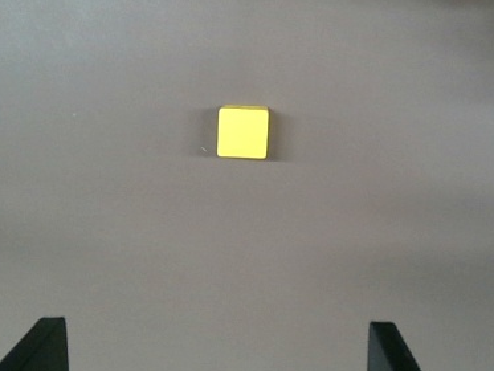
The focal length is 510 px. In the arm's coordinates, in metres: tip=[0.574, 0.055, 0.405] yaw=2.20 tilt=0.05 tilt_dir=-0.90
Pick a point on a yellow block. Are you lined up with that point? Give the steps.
Yellow block: at (243, 125)
Going straight down, the gripper lands at: (263, 158)
Error right in the image ≈ -0.019 m
Error up in the image ≈ 0.041 m
Image right, in the arm's axes = (cos(yaw), sin(yaw)) = (cos(2.20), sin(2.20)) = (-0.589, 0.808)
Image up, in the arm's axes = (-sin(yaw), cos(yaw)) = (-0.808, -0.589)
Move = error right × image right + error up × image up = -0.019 × (-0.589, 0.808) + 0.041 × (-0.808, -0.589) = (-0.022, -0.040) m
Goal = tip + move = (0.574, 0.055) + (-0.022, -0.040) = (0.552, 0.015) m
Distance to move = √((-0.022)² + (-0.040)²) = 0.046 m
Lined up (within 0.02 m)? 0.046 ≥ 0.02, so no
